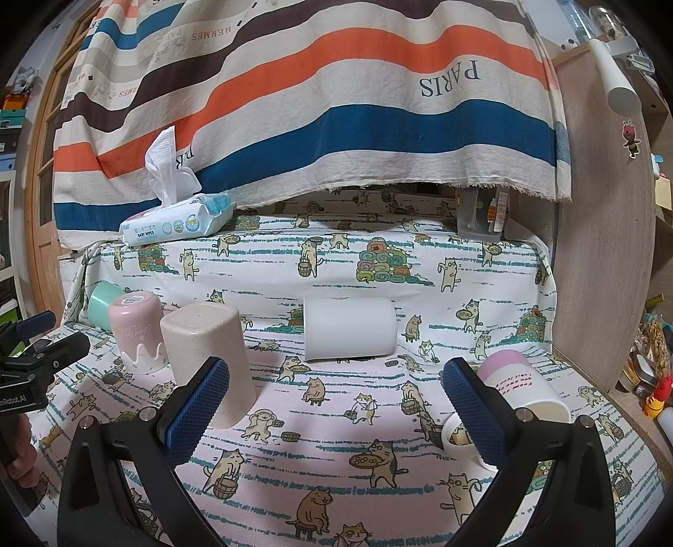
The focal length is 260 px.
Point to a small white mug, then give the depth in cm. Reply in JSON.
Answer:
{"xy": [451, 439], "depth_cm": 17.9}

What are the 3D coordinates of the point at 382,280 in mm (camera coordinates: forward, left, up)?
(350, -63, 5)

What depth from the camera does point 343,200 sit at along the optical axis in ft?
1.595

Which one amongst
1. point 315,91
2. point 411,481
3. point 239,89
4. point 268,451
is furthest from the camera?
point 239,89

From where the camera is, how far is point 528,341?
36.2cm

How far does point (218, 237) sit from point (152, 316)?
6.25 inches

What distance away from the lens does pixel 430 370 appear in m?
0.299

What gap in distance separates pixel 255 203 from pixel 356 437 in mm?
393

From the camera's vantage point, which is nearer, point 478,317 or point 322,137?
point 322,137

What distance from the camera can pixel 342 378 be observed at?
11.22 inches

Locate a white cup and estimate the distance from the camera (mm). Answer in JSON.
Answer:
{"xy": [349, 335], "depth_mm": 293}

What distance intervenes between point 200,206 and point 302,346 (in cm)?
25.9

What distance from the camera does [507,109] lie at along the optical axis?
222 millimetres

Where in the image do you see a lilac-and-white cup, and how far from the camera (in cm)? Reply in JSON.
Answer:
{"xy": [522, 385], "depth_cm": 14.6}

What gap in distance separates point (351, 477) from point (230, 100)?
0.528m

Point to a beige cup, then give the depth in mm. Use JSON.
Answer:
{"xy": [206, 335], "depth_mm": 179}

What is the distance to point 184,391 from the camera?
7.7 centimetres

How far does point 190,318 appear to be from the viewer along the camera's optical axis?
195 millimetres

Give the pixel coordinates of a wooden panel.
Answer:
(602, 253)

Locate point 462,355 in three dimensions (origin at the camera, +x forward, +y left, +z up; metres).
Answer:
(0.355, -0.195, -0.110)

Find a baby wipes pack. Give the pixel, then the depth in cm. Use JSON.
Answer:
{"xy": [177, 219], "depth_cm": 34.2}

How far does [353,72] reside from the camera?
0.256m

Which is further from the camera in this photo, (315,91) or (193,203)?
(193,203)
